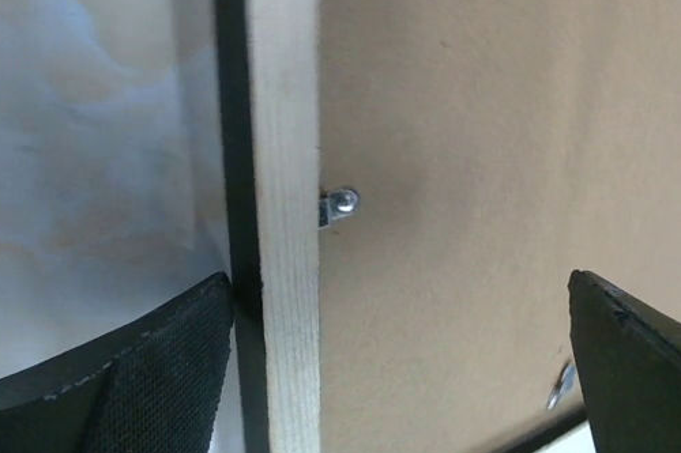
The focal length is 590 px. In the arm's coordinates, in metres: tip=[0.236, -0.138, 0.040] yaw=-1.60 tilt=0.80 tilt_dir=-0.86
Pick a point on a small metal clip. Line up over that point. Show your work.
Small metal clip: pixel (339, 203)
Spot straight below the gripper: (345, 250)
Error right in the image ≈ -0.002 m
Error up in the image ≈ 0.015 m
Image right, in the arm's axes = (cos(yaw), sin(yaw)) = (cos(-1.60), sin(-1.60)) = (-0.029, -1.000)
Image up, in the arm's axes = (-sin(yaw), cos(yaw)) = (1.000, -0.029)
Move = error right × image right + error up × image up = -0.002 × (-0.029, -1.000) + 0.015 × (1.000, -0.029) = (0.015, 0.002) m
Target = tip + move = (0.236, -0.138) + (0.015, 0.002) = (0.251, -0.136) m
Length of the move = √(0.015² + 0.002²) = 0.015 m
Lined up before the move (within 0.02 m)? 0.015 < 0.02, so yes
